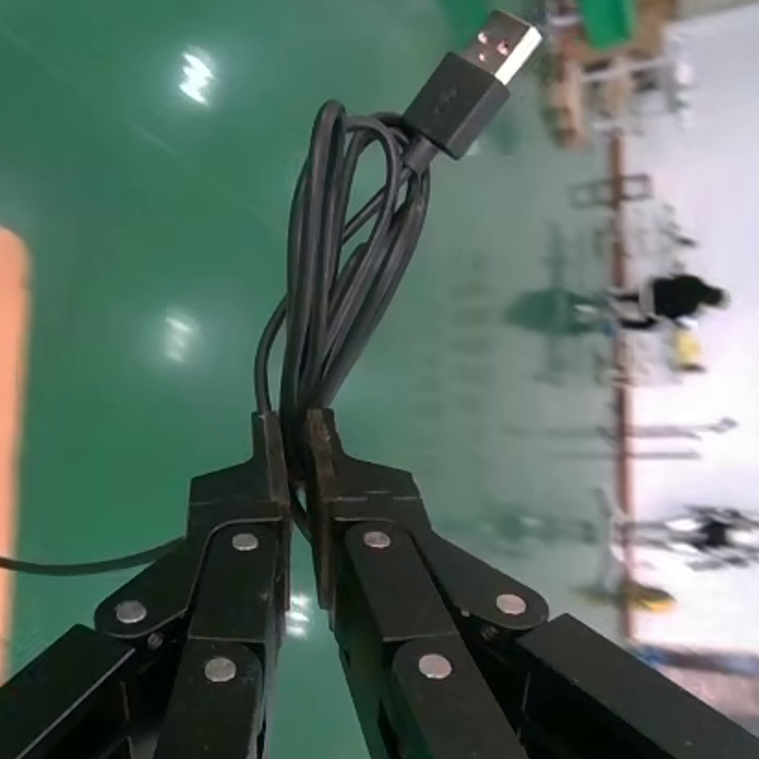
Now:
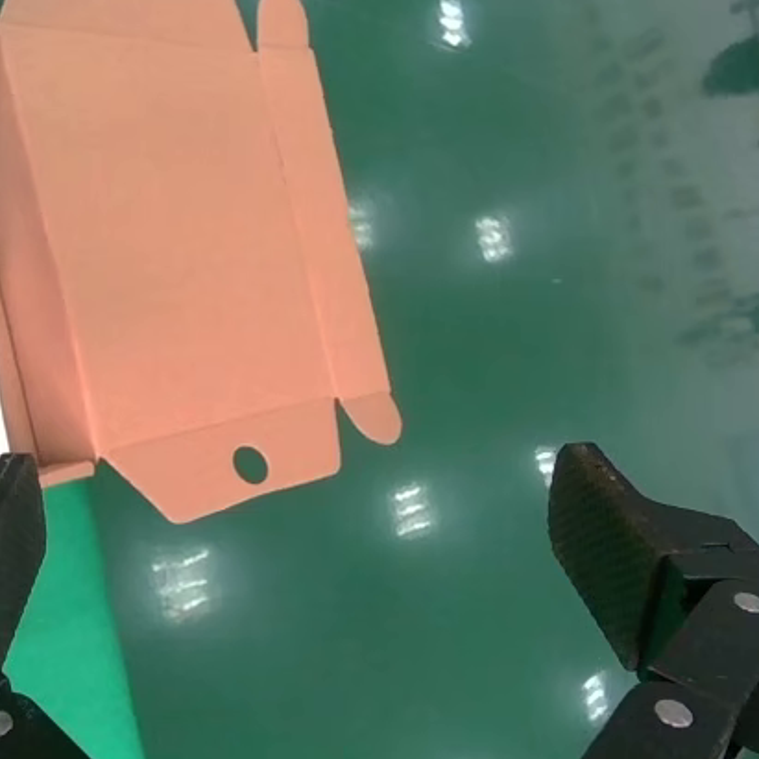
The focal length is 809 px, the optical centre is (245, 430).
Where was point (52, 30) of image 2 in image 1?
out of view
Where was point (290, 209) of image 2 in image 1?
out of view
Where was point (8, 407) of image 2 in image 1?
out of view
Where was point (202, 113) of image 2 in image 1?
out of view
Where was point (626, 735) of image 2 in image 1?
on the gripper
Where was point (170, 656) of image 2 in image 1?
out of view
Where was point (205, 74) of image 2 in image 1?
out of view
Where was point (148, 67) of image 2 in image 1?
out of view
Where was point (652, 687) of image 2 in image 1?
on the gripper
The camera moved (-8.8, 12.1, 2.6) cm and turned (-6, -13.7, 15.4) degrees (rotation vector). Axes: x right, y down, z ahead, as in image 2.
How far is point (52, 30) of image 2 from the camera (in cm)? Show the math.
Same point in image 1: out of view, so can't triangulate
Estimated depth ~ 41.2 cm
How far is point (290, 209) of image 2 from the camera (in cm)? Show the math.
Same point in image 1: out of view, so can't triangulate
Estimated depth ~ 49.5 cm
